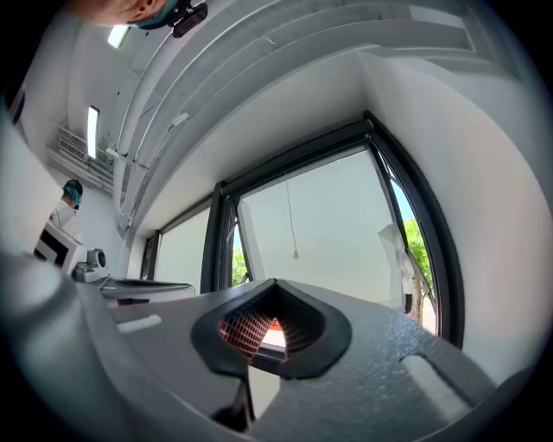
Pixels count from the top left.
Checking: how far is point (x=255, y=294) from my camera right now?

7.9 cm

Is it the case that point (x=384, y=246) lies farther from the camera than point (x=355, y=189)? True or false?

False

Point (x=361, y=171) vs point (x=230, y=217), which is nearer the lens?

Point (x=361, y=171)

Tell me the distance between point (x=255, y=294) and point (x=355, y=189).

59.3 cm

